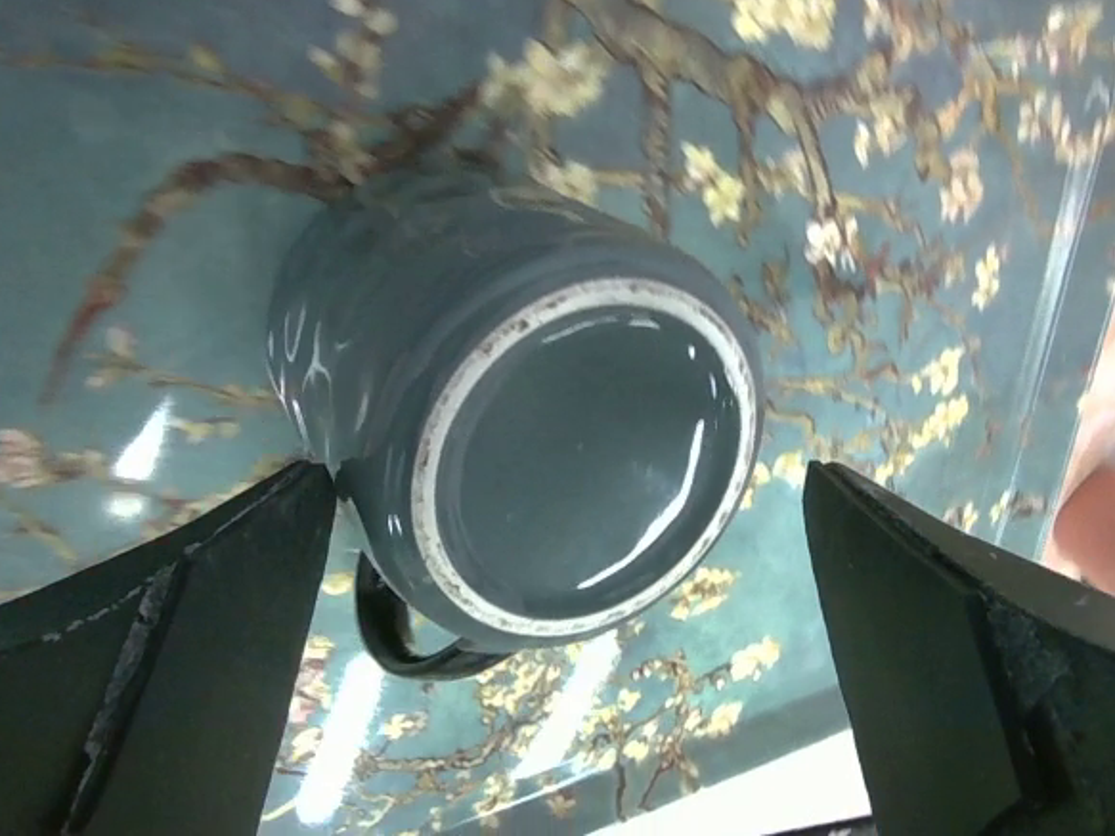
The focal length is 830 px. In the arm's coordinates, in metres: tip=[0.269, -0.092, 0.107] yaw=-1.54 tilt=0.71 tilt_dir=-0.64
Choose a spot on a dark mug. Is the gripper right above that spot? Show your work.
Dark mug: at (515, 366)
Spot straight below the gripper: (566, 484)
Offset right in the image ≈ -0.011 m
Offset up in the image ≈ 0.024 m
Image right, in the arm's axes = (cos(yaw), sin(yaw)) = (cos(-1.54), sin(-1.54)) = (0.031, -1.000)
Image up, in the arm's axes = (-sin(yaw), cos(yaw)) = (1.000, 0.031)
Move = offset right × image right + offset up × image up = -0.011 × (0.031, -1.000) + 0.024 × (1.000, 0.031) = (0.024, 0.012) m
Goal = tip + move = (0.269, -0.092) + (0.024, 0.012) = (0.293, -0.080) m
Distance to move = √(0.024² + 0.012²) = 0.027 m
Lined up (within 0.02 m)? 0.027 ≥ 0.02, so no
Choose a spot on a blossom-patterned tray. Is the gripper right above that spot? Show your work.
Blossom-patterned tray: at (71, 100)
Spot straight below the gripper: (566, 484)
Offset right in the image ≈ -0.070 m
Offset up in the image ≈ 0.066 m
Image right, in the arm's axes = (cos(yaw), sin(yaw)) = (cos(-1.54), sin(-1.54)) = (0.031, -1.000)
Image up, in the arm's axes = (-sin(yaw), cos(yaw)) = (1.000, 0.031)
Move = offset right × image right + offset up × image up = -0.070 × (0.031, -1.000) + 0.066 × (1.000, 0.031) = (0.064, 0.072) m
Goal = tip + move = (0.269, -0.092) + (0.064, 0.072) = (0.333, -0.020) m
Distance to move = √(0.064² + 0.072²) = 0.096 m
Lined up (within 0.02 m)? 0.096 ≥ 0.02, so no
